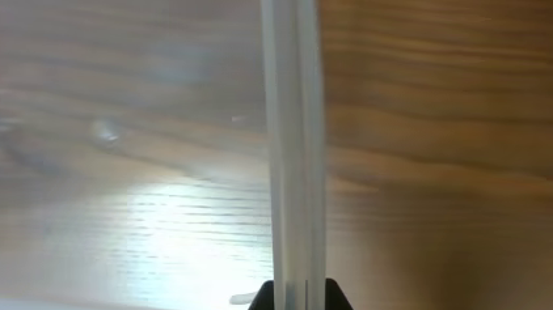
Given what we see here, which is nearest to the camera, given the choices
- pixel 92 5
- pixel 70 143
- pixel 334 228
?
pixel 92 5

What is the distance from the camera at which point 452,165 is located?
0.802 feet

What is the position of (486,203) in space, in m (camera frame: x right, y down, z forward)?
(0.128, 0.029, 0.253)

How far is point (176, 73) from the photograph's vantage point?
223 mm

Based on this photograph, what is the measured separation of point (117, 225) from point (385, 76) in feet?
0.574

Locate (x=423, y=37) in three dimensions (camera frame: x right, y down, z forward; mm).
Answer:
(77, -62, 219)

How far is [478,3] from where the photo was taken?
214 mm

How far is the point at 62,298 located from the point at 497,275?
278 mm

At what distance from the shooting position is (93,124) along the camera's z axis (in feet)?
0.758

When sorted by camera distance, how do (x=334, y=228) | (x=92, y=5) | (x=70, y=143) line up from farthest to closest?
(x=334, y=228) → (x=70, y=143) → (x=92, y=5)

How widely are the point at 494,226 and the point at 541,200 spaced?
3.2 centimetres

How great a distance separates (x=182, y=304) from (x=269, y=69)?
0.158 meters

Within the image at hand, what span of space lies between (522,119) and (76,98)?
9.63 inches

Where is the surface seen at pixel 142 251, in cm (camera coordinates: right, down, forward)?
(-8.1, 5.8, 25.8)

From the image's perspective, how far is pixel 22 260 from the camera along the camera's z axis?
0.845 feet

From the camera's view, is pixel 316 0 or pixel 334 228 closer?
pixel 316 0

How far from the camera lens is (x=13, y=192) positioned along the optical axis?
0.796 feet

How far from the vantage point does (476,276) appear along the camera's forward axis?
0.889 ft

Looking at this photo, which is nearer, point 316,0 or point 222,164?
point 316,0

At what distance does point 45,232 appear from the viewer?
0.825ft

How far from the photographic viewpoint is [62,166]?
23.8 cm

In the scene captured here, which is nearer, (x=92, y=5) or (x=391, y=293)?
(x=92, y=5)

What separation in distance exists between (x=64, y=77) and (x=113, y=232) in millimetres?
92
